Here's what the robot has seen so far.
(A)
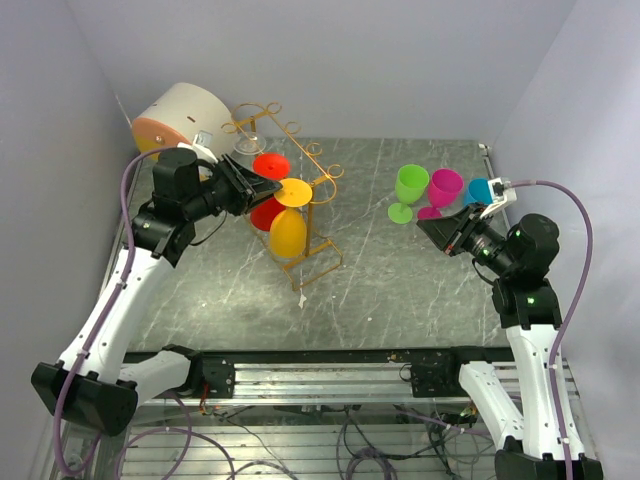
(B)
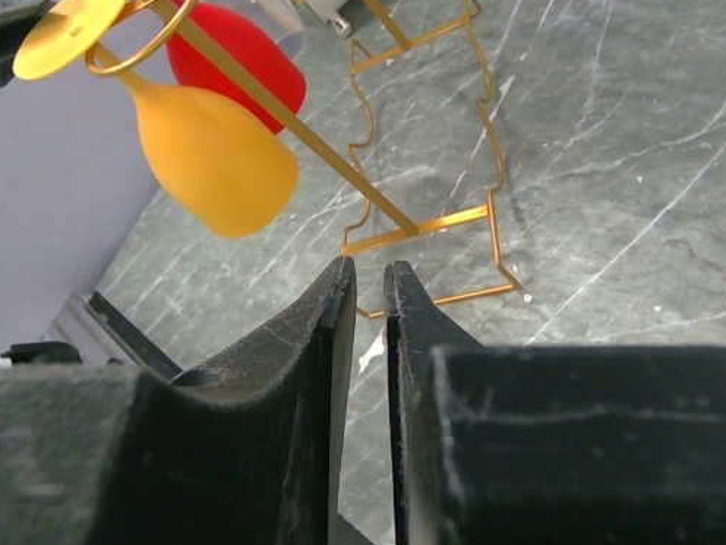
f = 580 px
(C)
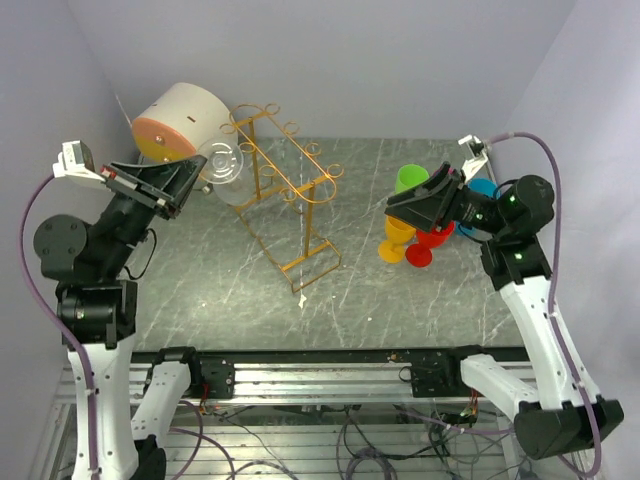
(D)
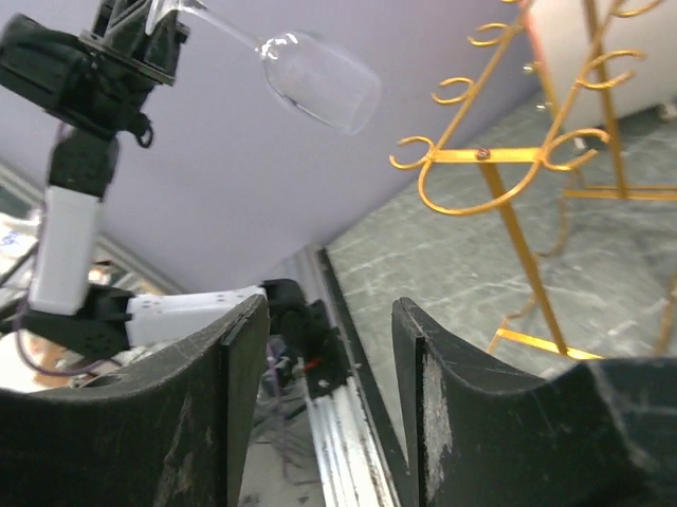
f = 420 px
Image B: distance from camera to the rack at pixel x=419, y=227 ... 0.50m
